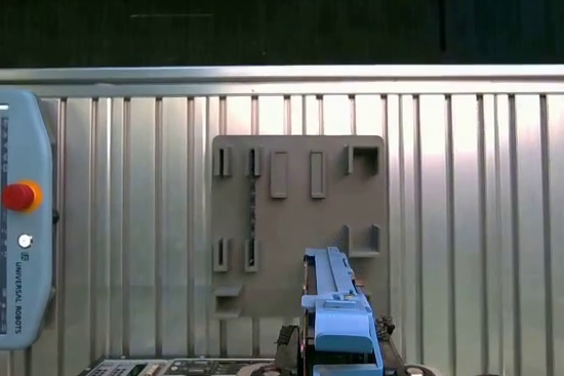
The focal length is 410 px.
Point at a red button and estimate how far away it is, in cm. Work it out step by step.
Pixel: (18, 196)
Endpoints: (18, 183), (18, 210)
Apparent size = 210 - 183 = 27 px
True size ~ 2.9 cm
Depth = focal length * true size / apparent size = 410 * 2.9 / 27 = 44.0 cm
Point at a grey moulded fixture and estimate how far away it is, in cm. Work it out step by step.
Pixel: (300, 216)
Endpoints: (209, 229), (389, 229)
Apparent size = 389 - 209 = 180 px
True size ~ 21.7 cm
Depth = focal length * true size / apparent size = 410 * 21.7 / 180 = 49.4 cm
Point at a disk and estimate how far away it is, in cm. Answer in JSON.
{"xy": [340, 318], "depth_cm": 13.6}
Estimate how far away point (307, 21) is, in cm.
130.5
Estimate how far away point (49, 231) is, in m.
0.453
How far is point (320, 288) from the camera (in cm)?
19.0
